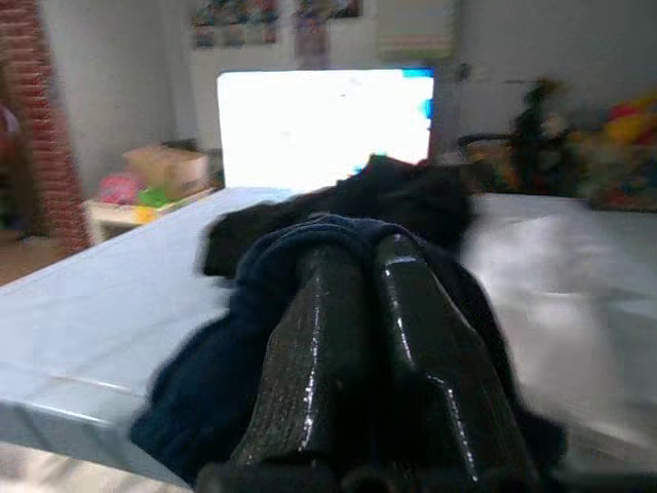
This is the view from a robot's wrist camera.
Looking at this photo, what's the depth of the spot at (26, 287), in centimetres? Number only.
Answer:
49.0
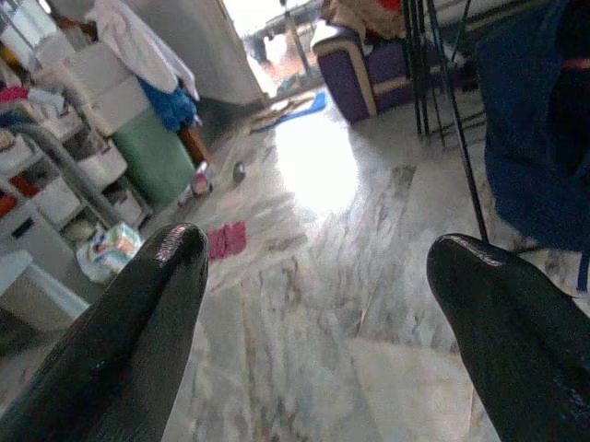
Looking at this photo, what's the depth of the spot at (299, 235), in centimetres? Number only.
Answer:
149.7
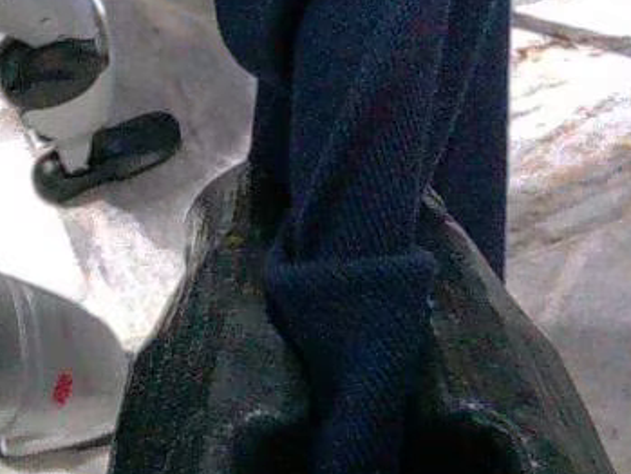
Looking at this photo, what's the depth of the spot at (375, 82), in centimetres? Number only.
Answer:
6.2
